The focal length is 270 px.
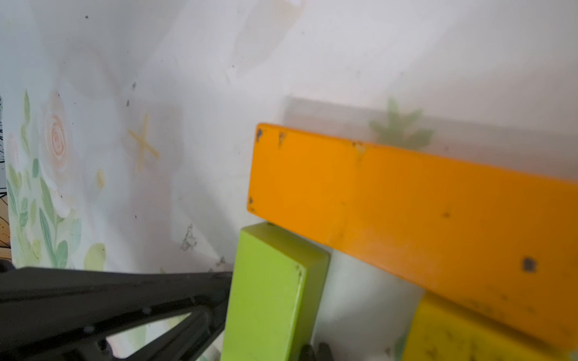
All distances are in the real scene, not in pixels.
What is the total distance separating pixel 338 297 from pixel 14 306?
10.2 cm

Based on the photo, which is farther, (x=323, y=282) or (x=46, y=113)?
(x=46, y=113)

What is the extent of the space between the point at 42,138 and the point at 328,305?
0.999ft

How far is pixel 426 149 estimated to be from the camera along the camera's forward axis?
6.8cm

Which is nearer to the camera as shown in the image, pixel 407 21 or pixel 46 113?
pixel 407 21

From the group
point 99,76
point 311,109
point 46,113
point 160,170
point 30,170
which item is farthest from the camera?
point 30,170

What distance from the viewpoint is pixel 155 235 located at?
159 mm

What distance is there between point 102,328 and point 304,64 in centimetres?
10.4

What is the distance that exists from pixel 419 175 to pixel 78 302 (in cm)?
11.1

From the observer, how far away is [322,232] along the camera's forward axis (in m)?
0.074

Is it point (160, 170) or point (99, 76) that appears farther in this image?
point (99, 76)

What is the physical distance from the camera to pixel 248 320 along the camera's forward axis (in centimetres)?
9.4

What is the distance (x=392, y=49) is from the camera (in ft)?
0.235

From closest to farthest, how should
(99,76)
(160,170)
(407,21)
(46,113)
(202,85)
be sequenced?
(407,21)
(202,85)
(160,170)
(99,76)
(46,113)

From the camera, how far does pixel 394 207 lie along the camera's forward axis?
0.061m

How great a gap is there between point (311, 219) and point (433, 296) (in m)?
0.036

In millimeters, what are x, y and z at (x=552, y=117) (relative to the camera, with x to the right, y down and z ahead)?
(56, -13, 52)

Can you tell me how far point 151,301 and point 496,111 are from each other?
0.118 metres

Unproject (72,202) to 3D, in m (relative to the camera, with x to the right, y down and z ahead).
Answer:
(-0.177, 0.018, 0.237)

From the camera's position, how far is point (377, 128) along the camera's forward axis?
7.6cm

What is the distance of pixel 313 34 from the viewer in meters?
0.087

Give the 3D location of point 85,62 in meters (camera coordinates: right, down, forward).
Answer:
(-0.132, -0.071, 0.194)

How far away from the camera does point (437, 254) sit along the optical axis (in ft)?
0.185
